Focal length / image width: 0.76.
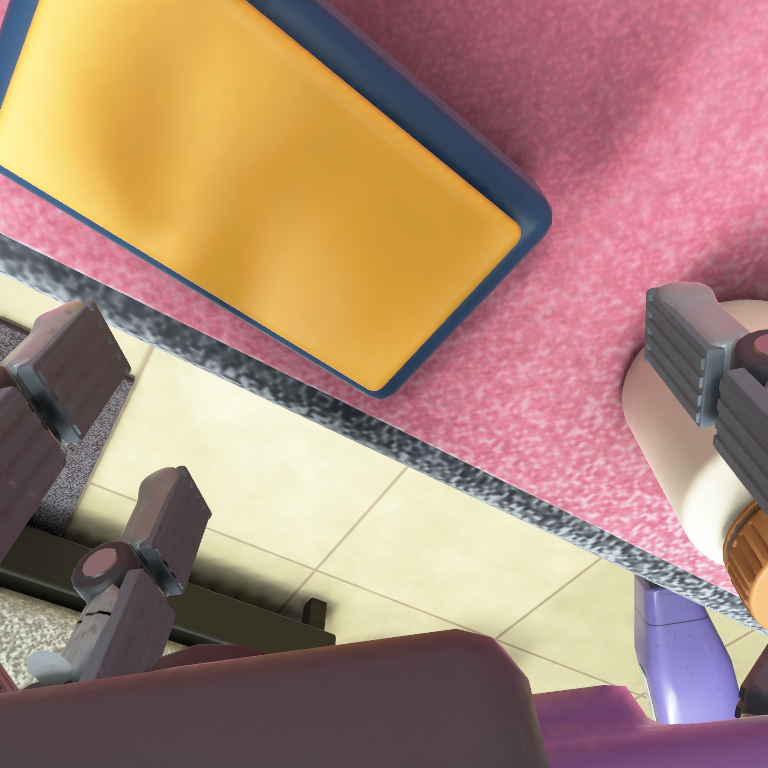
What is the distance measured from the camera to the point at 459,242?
0.168m

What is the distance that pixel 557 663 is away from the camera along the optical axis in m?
1.817

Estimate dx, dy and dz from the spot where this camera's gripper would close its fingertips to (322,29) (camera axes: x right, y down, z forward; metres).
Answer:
(-0.017, -0.085, -0.008)

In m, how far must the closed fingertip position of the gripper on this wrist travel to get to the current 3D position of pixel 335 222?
0.046

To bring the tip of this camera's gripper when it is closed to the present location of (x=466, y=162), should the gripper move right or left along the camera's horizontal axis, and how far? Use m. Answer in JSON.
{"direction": "right", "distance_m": 0.021}

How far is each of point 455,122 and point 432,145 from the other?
0.010 m

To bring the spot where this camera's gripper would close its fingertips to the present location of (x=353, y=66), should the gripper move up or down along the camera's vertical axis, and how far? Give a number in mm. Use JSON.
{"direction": "up", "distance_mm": 78}

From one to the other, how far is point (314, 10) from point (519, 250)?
8.4cm

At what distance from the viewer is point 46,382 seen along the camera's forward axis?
0.394 ft

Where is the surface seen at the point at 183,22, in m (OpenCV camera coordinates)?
(-0.046, -0.084, 0.137)

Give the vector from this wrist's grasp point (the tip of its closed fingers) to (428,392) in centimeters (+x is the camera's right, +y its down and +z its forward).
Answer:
(1.7, 0.6, 9.7)

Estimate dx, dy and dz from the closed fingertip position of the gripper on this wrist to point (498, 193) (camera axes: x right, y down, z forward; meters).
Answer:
(0.031, -0.051, 0.014)

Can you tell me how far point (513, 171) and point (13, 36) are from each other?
133 mm

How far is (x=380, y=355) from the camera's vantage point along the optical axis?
7.47 inches

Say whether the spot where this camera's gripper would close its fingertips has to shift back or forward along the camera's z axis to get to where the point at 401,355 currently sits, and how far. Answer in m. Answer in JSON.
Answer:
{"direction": "forward", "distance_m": 0.036}

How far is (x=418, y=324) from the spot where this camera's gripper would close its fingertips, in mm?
34

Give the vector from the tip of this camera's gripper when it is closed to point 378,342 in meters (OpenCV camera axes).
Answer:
(-0.004, -0.010, 0.033)

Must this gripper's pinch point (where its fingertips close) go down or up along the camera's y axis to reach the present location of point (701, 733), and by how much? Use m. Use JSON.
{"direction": "down", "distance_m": 0.026}

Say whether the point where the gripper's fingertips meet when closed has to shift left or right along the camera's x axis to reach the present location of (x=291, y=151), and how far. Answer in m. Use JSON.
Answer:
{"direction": "left", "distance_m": 0.026}

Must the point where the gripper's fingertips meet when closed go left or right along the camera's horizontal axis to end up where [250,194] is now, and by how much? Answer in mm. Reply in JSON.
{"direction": "left", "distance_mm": 38}
